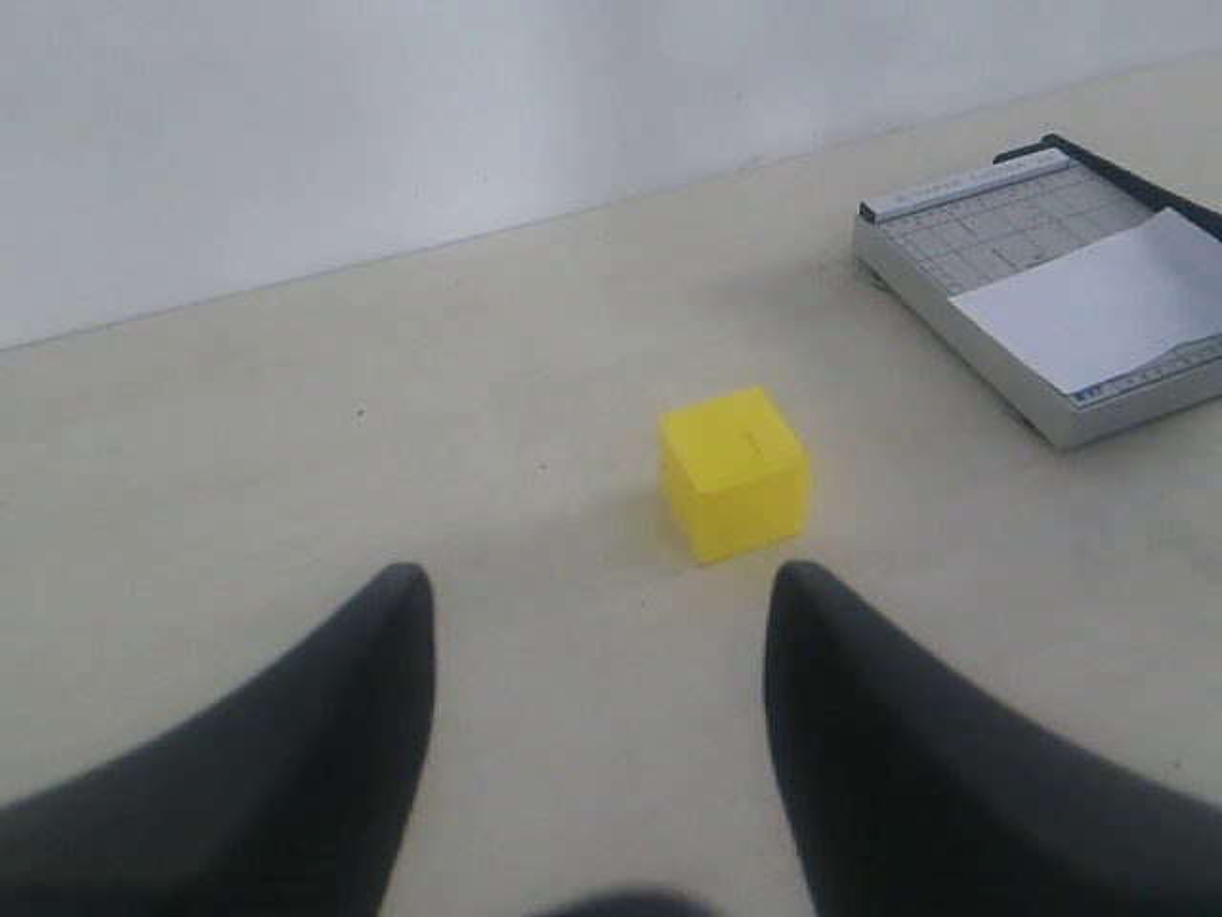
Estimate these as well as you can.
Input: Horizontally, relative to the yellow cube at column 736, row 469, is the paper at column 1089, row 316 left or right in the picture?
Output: Right
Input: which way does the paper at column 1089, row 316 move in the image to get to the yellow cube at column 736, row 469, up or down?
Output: Down
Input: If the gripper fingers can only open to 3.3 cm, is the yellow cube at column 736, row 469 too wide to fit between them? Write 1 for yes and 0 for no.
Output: 1
